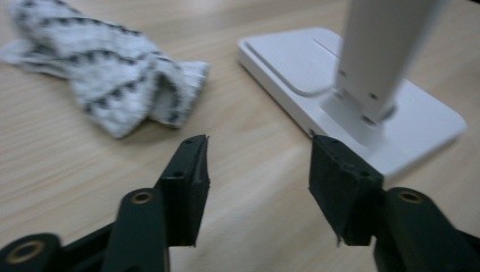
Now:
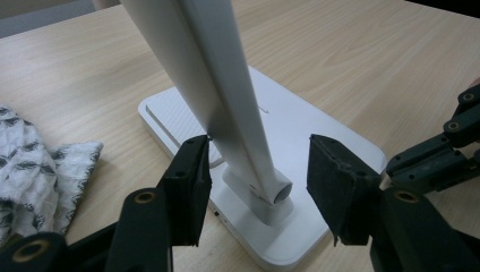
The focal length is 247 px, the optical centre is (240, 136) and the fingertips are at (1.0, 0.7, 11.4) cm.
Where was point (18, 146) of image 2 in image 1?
[147, 52]
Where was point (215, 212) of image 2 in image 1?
[308, 132]
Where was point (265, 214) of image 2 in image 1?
[360, 135]
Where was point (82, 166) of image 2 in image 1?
[194, 77]
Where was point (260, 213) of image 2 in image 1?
[355, 134]
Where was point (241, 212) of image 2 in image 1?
[337, 131]
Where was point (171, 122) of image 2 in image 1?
[273, 58]
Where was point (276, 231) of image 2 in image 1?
[370, 151]
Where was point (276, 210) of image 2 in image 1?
[373, 133]
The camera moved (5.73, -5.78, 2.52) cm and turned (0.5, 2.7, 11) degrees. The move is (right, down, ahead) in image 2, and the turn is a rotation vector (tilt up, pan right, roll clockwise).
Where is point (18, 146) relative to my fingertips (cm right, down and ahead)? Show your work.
In image 1: (147, 52)
Lens distortion: small
Without the rotation = (147, 52) rotated by (-0.5, -2.7, -11) degrees = (119, 73)
Disparity in x = 119 - 18 = 101 px
Pixels from centre = 119 - 240 = -121 px
Depth = (focal length * move right - pixels from centre * move ahead) / disparity = (247 * 5.73 - (-121) * 2.52) / 101 = (1415.31 - (-304.92)) / 101 = 1720.23 / 101 = 17.0 cm
Right of the camera = (x - centre x) * depth / focal length = (18 - 240) * 17.0 / 247 = -15.3 cm
Down from the camera = (y - centre y) * depth / focal length = (146 - 136) * 17.0 / 247 = 0.7 cm
Offset = (right, down, depth) - fingertips = (-15.3, 0.7, 17.0) - (1.0, 0.7, 11.4) = (-16.3, 0.0, 5.6) cm
Between the fingers? no
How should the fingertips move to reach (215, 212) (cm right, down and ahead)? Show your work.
In image 1: (308, 132)
Lens distortion: small
Without the rotation = (308, 132) rotated by (-0.5, -2.7, -11) degrees = (294, 123)
Disparity in y = 123 - 212 = -89 px
Pixels from centre = 123 - 136 = -13 px
Depth = (focal length * move down - pixels from centre * move ahead) / disparity = (247 * (-5.78) - (-13) * 2.52) / (-89) = (-1427.66 - (-32.76)) / (-89) = -1394.9 / (-89) = 15.7 cm
Right of the camera = (x - centre x) * depth / focal length = (215 - 240) * 15.7 / 247 = -1.6 cm
Down from the camera = (y - centre y) * depth / focal length = (212 - 136) * 15.7 / 247 = 4.8 cm
Offset = (right, down, depth) - fingertips = (-1.6, 4.8, 15.7) - (1.0, 0.7, 11.4) = (-2.6, 4.1, 4.3) cm
Between the fingers? no
